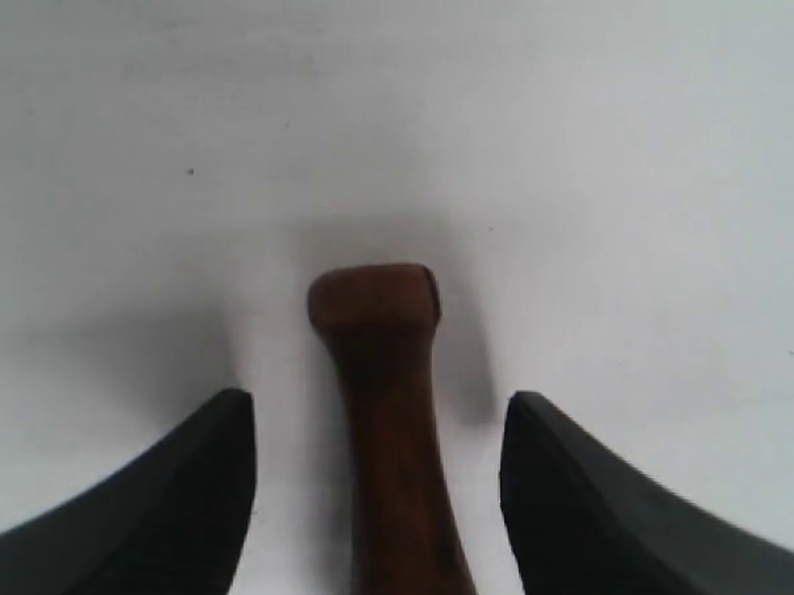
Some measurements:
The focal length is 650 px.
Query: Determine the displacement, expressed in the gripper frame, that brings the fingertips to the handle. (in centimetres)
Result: left by 0.1, up by 2.6 and forward by 1.3
